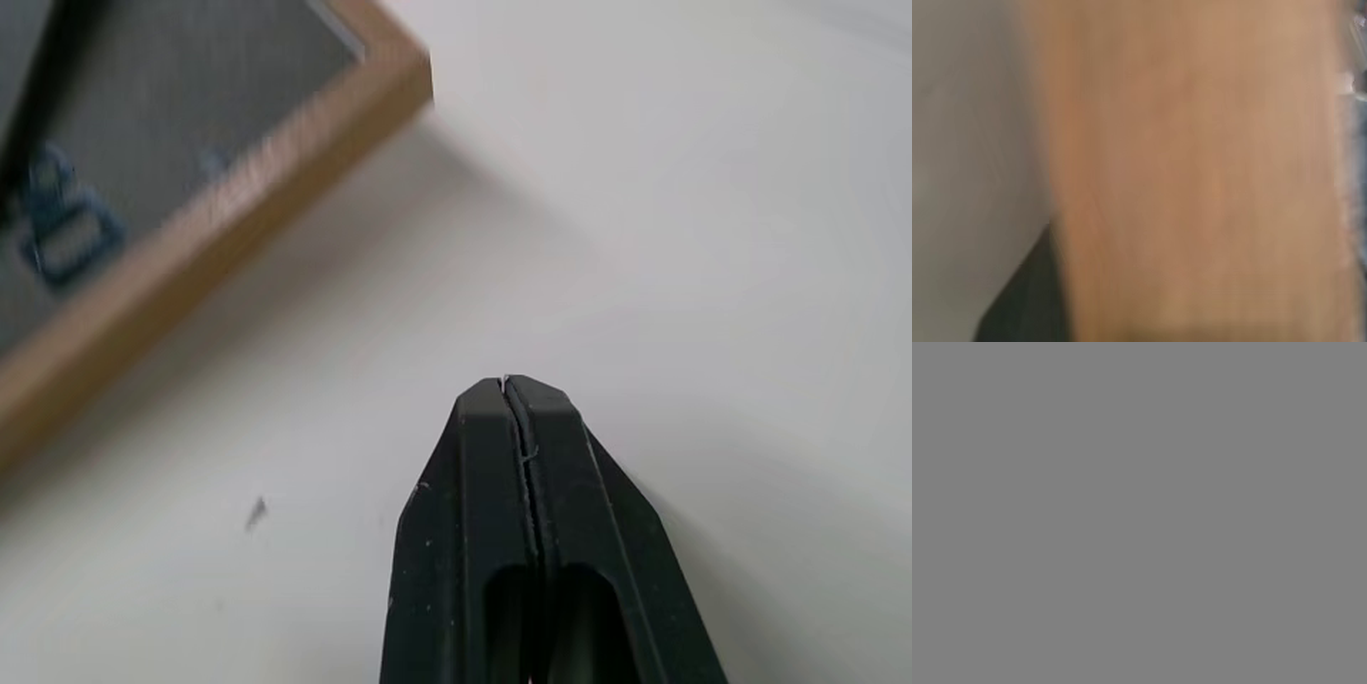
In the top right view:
Taking depth into account, point x=1086, y=28 and point x=1064, y=76 are 7 mm apart.
Measured point to point, point x=1270, y=233 and point x=1169, y=227 are 12 mm apart.
Seen from the camera, point x=1270, y=233 lies at a depth of 61 mm.
